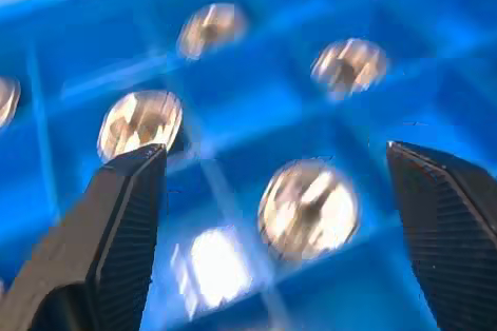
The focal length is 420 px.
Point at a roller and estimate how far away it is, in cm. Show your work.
Position in the image: (308, 209)
Edge pixels: (259, 229), (353, 187)
Size in pixels = sqrt((353 - 259)**2 + (229 - 187)**2) = 103 px
Actual size ~ 3.9 cm
Depth = focal length * actual size / size in pixels = 420 * 3.9 / 103 = 15.9 cm
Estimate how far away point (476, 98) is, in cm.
17.4
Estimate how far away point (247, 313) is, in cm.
13.3
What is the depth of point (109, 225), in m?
0.069
